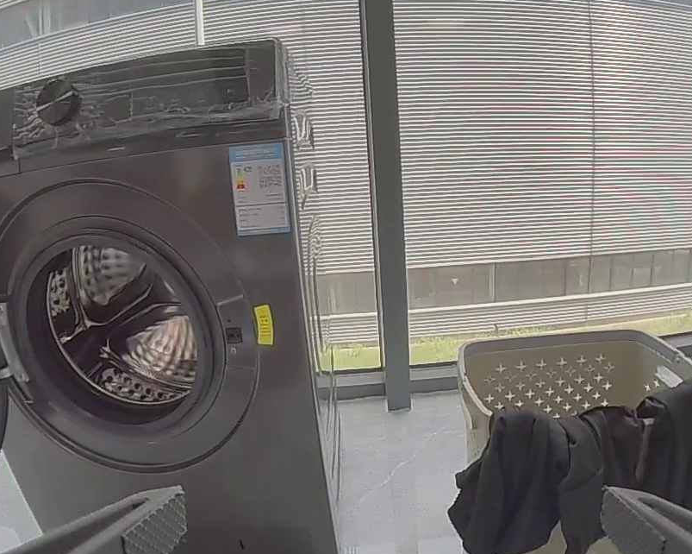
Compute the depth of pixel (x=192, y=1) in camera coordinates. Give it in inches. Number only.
39.8
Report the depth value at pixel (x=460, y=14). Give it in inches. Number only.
41.3
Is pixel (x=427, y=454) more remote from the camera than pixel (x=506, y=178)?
no
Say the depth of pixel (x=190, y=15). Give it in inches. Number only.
41.8
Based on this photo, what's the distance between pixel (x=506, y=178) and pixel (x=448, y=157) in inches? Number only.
6.9
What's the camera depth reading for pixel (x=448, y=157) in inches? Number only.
45.8
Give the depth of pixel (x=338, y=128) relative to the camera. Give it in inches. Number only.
44.6
